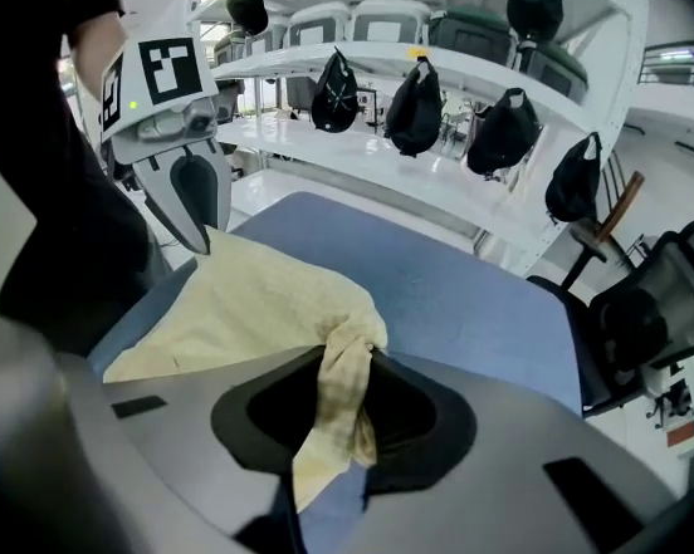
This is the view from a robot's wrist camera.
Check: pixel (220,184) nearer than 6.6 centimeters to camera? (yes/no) No
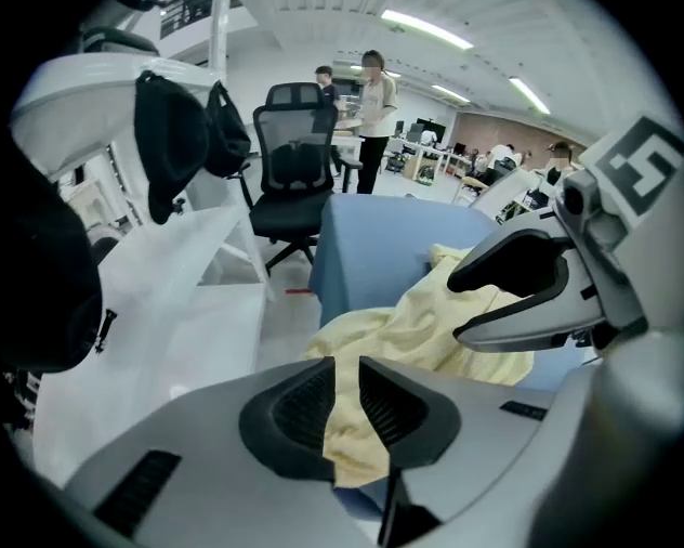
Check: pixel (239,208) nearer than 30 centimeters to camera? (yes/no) No
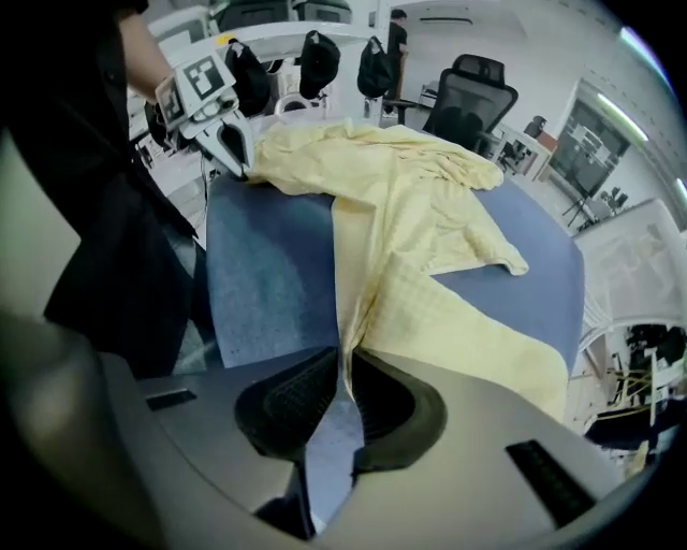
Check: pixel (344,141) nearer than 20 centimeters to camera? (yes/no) No
